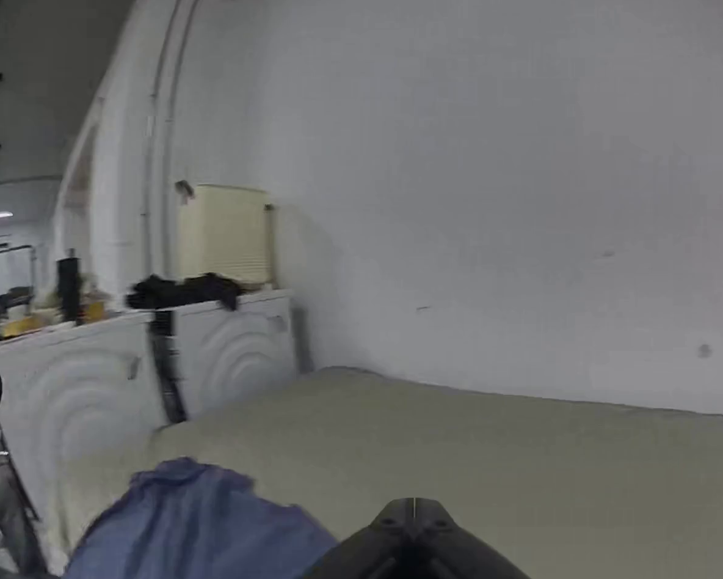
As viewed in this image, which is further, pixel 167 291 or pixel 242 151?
pixel 242 151

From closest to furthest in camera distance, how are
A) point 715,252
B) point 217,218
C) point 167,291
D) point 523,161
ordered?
point 715,252
point 523,161
point 167,291
point 217,218

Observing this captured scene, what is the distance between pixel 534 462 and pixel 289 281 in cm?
138.5

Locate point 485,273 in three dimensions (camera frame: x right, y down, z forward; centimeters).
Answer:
(41.5, -6.2, 112.3)

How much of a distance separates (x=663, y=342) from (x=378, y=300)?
1.05 metres

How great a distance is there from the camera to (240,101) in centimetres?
196.6

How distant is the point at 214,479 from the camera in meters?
0.62

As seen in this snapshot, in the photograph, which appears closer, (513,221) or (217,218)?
(513,221)

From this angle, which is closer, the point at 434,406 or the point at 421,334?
the point at 434,406

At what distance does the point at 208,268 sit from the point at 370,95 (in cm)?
99.7

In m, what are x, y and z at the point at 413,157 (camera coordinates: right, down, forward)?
(0.181, -0.511, 1.276)

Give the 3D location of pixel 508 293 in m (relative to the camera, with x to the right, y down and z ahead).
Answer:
(0.483, 0.002, 1.076)

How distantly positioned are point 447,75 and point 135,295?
1512 millimetres

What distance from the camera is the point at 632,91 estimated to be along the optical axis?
0.78m

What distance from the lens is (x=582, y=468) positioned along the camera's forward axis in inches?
21.14

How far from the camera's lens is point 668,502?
1.156ft

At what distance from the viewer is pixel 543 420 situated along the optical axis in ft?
2.58

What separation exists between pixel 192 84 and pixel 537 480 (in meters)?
2.62

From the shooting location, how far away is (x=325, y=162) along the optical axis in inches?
60.64

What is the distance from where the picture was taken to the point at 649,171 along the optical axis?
2.560 ft

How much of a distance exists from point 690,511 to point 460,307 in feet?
3.10

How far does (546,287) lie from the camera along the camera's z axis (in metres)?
1.00

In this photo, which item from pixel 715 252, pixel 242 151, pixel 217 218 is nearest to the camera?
pixel 715 252
